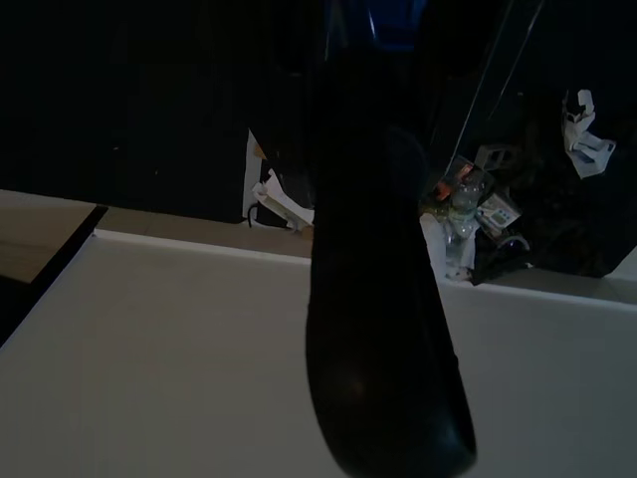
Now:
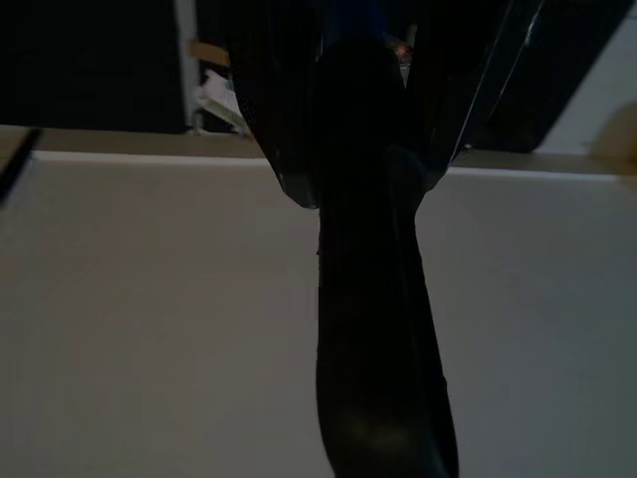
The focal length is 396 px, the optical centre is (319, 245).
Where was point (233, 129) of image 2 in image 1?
[287, 225]
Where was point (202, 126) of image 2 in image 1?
[255, 219]
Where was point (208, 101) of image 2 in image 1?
[266, 197]
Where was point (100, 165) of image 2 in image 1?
[152, 249]
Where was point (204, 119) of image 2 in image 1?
[259, 213]
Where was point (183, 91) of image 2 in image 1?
[244, 186]
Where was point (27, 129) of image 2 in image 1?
[93, 206]
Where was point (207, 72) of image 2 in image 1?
[269, 170]
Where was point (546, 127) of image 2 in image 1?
[621, 254]
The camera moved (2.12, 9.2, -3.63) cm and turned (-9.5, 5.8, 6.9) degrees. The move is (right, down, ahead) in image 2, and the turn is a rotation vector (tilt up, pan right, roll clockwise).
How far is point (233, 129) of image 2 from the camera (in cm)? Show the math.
Match in image 1: (287, 225)
Lens distortion: small
With the camera's turn undone = (287, 225) rotated by (9.5, -5.8, -6.9) degrees = (239, 164)
Parallax in y = 164 − 129 = 35 px
Pixels from centre = 164 − 245 = -81 px
Depth = (focal length × move down − pixels from centre × move ahead) / parallax = (396 × 9.2 − (-81) × (-3.63)) / 35 = (3643.2 − 294.03) / 35 = 3349.17 / 35 = 95.7 cm
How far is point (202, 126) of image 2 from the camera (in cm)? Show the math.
Match in image 1: (255, 219)
Lens distortion: small
With the camera's turn undone = (255, 219) rotated by (9.5, -5.8, -6.9) degrees = (204, 161)
Parallax in y = 161 − 126 = 35 px
Pixels from centre = 161 − 245 = -84 px
Depth = (focal length × move down − pixels from centre × move ahead) / parallax = (396 × 9.2 − (-84) × (-3.63)) / 35 = (3643.2 − 304.92) / 35 = 3338.28 / 35 = 95.4 cm
